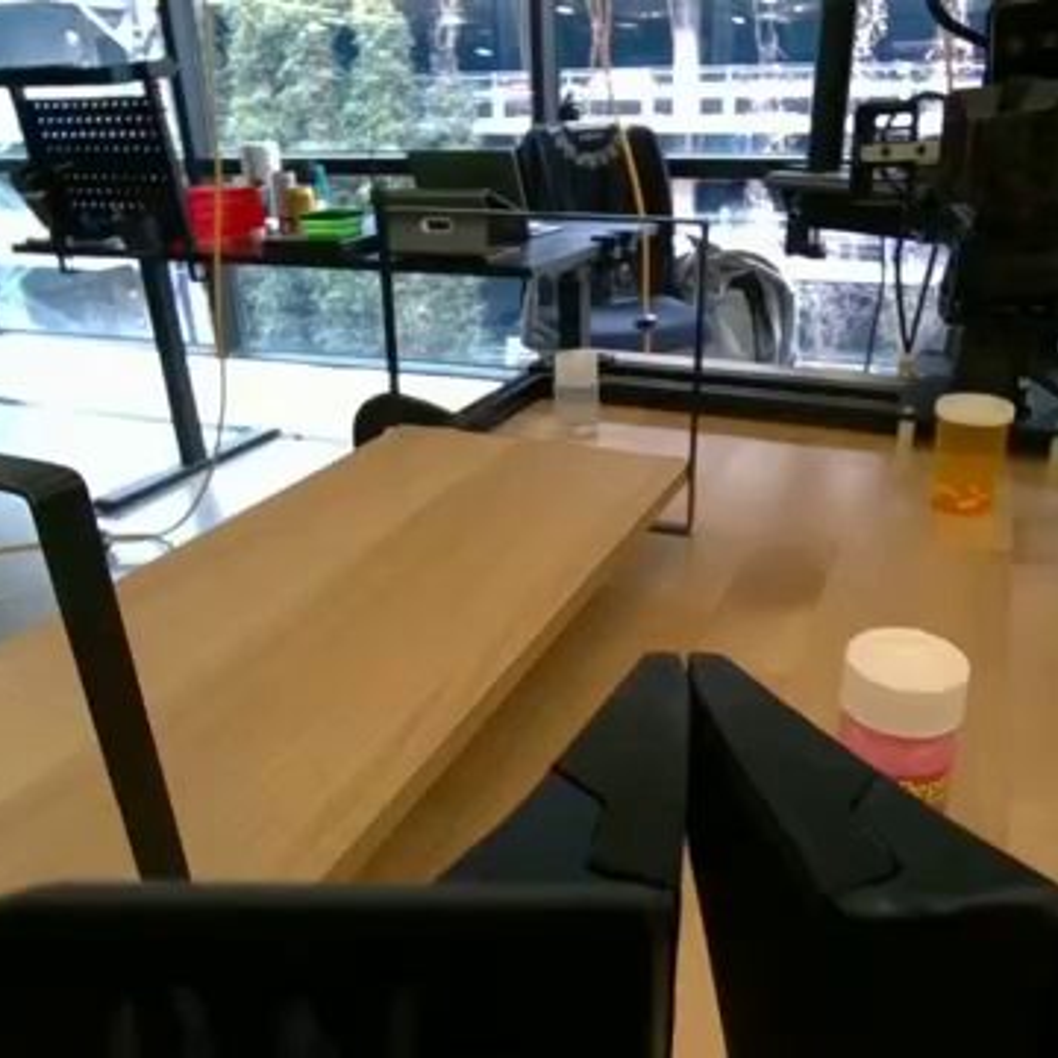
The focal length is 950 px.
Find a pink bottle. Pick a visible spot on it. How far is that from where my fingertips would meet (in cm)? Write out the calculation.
Where the fingertips would meet: at (686, 704), depth ≈ 11.0 cm
Pink bottle: at (906, 671), depth ≈ 29.9 cm
Ahead = object depth - fingertip depth = 29.9 - 11.0 = 18.9 cm
Right of the fingertips ≈ 8.7 cm
Down from the fingertips ≈ 2.3 cm
Straight-line distance = √(ahead² + right² + down²) = √(18.9² + 8.7² + 2.3²) = 20.9 cm
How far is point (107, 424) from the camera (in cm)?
262.7
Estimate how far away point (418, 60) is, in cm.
287.2
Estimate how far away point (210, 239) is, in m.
1.790
